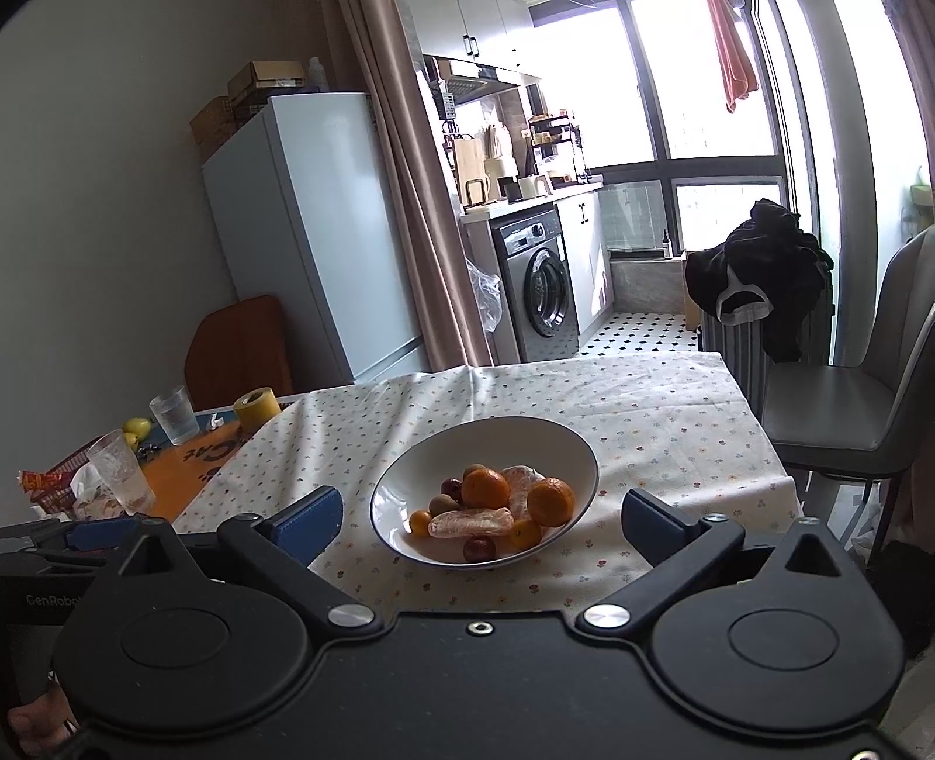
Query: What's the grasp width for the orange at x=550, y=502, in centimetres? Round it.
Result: 4cm.
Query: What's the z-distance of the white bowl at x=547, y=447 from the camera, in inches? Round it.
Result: 17in.
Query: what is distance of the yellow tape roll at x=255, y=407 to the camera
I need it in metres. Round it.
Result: 0.68m.
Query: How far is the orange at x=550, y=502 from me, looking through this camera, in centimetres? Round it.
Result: 32cm.
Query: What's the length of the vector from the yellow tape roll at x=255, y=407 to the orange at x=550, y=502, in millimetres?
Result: 567mm.
